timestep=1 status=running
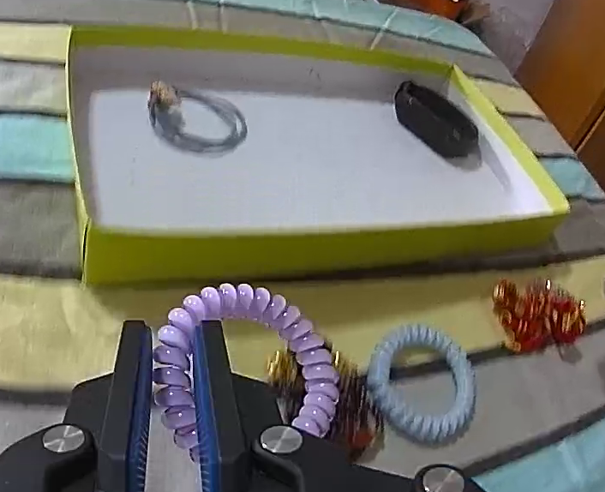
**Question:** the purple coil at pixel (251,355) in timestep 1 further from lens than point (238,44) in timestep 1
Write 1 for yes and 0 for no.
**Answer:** 0

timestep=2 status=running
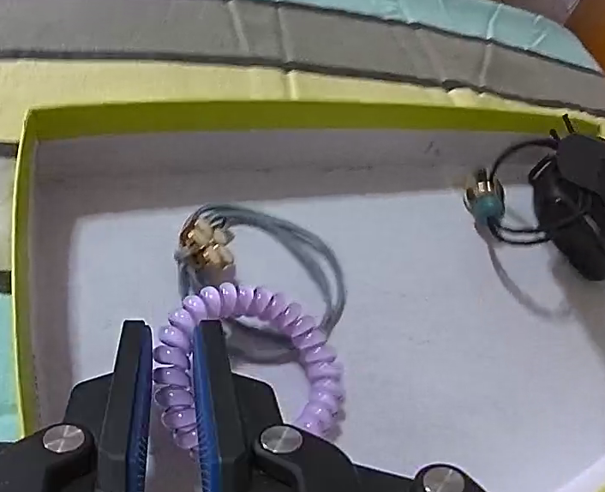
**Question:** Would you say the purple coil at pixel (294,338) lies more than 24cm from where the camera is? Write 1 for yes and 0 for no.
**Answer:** 0

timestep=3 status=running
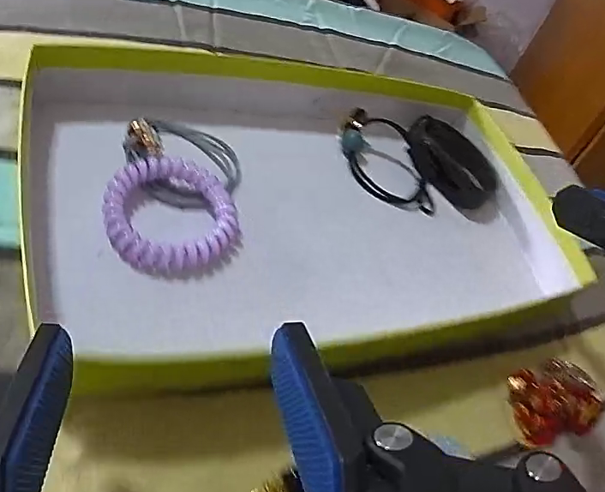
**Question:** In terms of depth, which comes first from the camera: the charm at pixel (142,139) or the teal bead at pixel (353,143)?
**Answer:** The charm is closer.

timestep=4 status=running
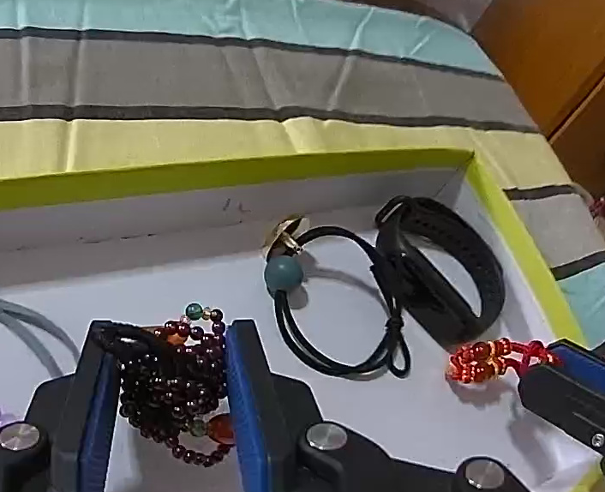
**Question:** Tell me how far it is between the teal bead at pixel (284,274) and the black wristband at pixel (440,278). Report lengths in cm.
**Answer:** It's about 6.2cm.

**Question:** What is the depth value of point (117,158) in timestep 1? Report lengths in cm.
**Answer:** It's about 23.9cm away.

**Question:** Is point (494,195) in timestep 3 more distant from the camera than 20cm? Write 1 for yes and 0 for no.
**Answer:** 1

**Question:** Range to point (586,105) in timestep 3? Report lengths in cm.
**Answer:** Estimated at 98.7cm.

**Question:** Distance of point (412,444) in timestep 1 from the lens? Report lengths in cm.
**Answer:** Roughly 20.3cm.

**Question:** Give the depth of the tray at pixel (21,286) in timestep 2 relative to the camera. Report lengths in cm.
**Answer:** I'd say 11.0cm.

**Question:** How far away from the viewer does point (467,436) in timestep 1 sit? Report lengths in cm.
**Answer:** It's 21.4cm away.

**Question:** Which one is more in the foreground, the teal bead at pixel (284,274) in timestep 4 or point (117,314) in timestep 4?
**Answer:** Point (117,314) in timestep 4 is nearer the lens.

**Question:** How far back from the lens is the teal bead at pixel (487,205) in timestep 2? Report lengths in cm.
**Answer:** About 21.0cm.

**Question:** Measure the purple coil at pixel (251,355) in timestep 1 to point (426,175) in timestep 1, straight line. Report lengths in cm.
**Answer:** Roughly 17.5cm in a straight line.

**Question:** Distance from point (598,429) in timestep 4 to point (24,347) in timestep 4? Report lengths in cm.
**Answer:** It comes to 18.5cm.

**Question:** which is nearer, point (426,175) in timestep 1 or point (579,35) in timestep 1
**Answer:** Closer: point (426,175) in timestep 1

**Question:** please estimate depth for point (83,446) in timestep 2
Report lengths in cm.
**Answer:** Approximately 7.3cm.

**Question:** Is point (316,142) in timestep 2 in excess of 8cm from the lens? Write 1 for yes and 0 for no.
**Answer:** 1

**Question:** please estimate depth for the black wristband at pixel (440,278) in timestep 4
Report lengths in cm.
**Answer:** 19.7cm from the camera.

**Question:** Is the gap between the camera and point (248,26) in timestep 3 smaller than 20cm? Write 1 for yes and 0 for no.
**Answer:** 0

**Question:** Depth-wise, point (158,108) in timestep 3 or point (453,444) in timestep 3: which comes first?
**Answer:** Looks like point (453,444) in timestep 3.

